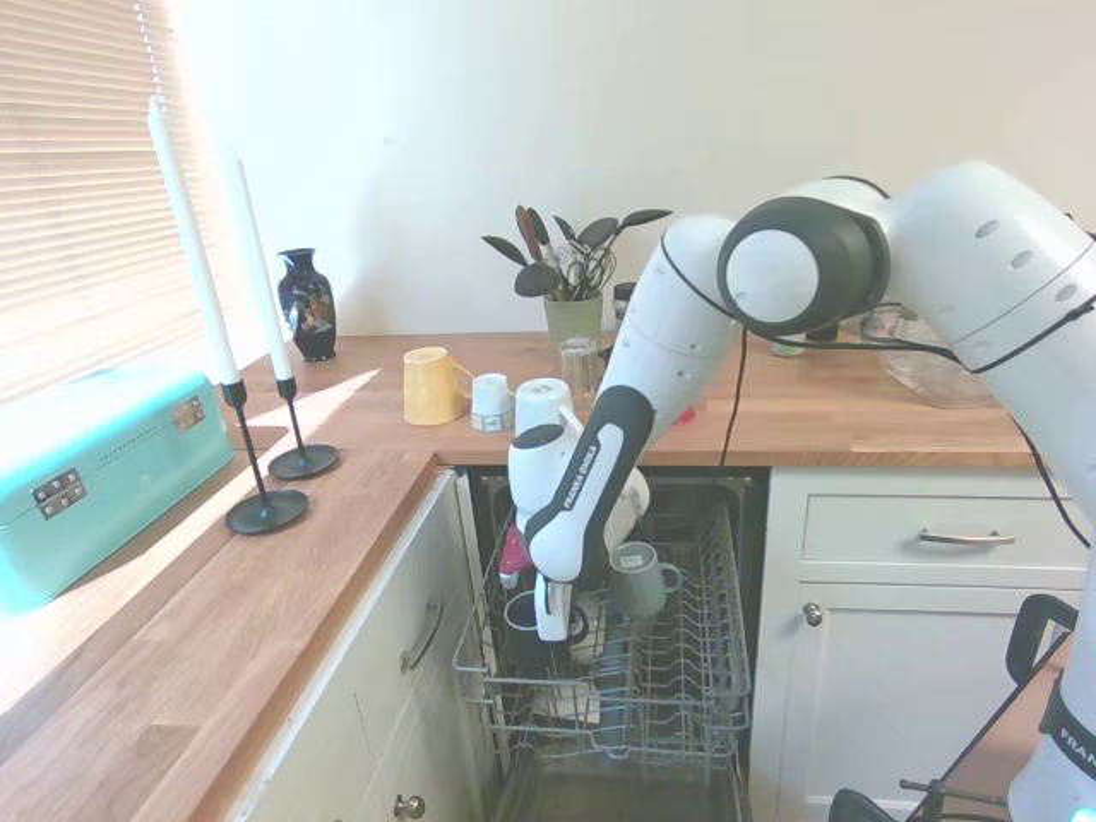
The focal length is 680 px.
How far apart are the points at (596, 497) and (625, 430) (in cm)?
8.3
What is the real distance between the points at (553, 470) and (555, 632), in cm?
21.0
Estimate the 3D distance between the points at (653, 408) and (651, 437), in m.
0.03
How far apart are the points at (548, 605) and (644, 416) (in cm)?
31.4
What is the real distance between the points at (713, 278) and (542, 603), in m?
0.46
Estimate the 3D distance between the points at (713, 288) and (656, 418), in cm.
13.5
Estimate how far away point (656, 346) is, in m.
0.65
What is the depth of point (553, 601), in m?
0.84
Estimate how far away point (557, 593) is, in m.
0.85
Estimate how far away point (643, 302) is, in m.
0.66
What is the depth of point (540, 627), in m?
0.86
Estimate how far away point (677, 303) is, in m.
0.63
